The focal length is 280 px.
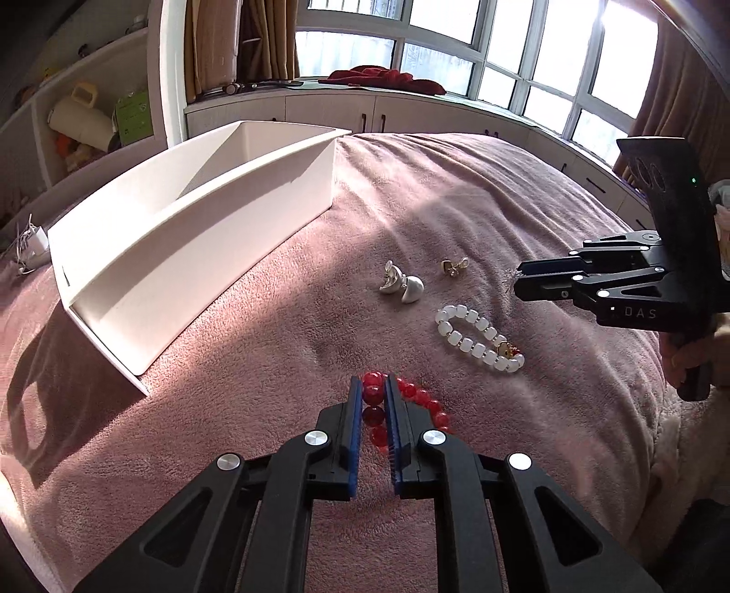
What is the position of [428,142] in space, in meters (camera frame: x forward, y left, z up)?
(0.515, -0.130, 0.373)

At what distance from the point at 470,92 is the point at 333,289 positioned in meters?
2.216

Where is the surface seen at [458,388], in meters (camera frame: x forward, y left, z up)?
(0.180, -0.061, -0.050)

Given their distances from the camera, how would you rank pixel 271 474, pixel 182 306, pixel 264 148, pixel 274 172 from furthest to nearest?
pixel 264 148
pixel 274 172
pixel 182 306
pixel 271 474

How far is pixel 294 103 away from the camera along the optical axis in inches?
29.99

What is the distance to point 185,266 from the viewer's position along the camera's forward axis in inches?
6.61

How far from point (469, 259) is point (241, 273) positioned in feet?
0.712

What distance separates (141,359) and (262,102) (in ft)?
3.160

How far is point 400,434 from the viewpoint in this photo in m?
0.077

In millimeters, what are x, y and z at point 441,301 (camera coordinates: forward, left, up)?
(233, -63, 11)

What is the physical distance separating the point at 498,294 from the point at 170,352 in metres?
0.285

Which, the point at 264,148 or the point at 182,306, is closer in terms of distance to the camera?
the point at 182,306

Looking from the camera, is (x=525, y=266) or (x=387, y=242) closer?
(x=525, y=266)

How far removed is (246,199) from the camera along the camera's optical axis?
0.192m

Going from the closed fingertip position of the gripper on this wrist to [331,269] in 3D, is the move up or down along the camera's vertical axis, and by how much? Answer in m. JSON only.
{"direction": "up", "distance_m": 0.075}

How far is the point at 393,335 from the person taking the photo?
208mm

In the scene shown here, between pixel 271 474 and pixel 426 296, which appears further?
pixel 426 296

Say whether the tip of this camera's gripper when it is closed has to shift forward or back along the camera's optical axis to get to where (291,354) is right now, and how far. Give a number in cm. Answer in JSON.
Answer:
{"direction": "forward", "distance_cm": 5.9}

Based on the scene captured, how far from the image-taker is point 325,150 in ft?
0.813

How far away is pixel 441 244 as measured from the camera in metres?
0.276

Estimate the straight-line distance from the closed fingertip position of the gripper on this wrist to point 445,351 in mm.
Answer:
90

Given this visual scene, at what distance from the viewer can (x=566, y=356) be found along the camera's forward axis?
190 millimetres

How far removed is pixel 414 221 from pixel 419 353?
168 millimetres

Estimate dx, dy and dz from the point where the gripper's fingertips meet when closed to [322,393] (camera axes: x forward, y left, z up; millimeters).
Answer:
(42, 29, -15)

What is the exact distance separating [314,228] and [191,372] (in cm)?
18.9

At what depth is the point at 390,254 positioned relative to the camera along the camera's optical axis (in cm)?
26.4

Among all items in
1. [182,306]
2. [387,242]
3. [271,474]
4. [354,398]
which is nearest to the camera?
[271,474]
